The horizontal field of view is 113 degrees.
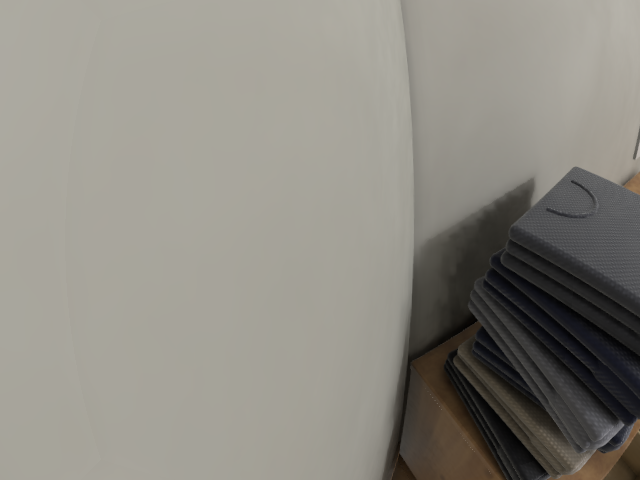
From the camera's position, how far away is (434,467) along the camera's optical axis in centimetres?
73.4

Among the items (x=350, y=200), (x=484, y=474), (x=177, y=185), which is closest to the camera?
(x=177, y=185)

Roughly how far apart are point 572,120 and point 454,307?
481 millimetres

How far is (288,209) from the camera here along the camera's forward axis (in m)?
0.108

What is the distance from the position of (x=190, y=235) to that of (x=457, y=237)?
51.3cm

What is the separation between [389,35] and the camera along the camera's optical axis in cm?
23.0

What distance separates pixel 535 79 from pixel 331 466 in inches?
23.27

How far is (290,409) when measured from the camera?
0.409 feet

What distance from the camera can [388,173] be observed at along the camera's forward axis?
253 mm

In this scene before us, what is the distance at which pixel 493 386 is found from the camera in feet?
1.442

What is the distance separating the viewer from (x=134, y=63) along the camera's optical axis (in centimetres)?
4.6

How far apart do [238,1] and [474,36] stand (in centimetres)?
39.6

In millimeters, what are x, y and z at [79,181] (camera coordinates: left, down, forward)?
(39, -9, 41)

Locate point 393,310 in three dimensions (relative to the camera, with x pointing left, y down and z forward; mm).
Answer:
(-83, 80, 355)

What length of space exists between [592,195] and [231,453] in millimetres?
535

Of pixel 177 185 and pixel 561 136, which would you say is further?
pixel 561 136

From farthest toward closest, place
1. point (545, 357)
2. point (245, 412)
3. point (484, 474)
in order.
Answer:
point (484, 474), point (545, 357), point (245, 412)

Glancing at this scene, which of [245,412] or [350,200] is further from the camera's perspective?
[350,200]

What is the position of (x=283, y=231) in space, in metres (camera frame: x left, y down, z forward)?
(0.012, -0.003, 0.106)

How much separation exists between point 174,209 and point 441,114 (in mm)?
392

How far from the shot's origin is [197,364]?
0.072 m

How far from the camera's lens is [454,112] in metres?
0.378

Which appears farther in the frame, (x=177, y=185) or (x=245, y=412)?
(x=245, y=412)
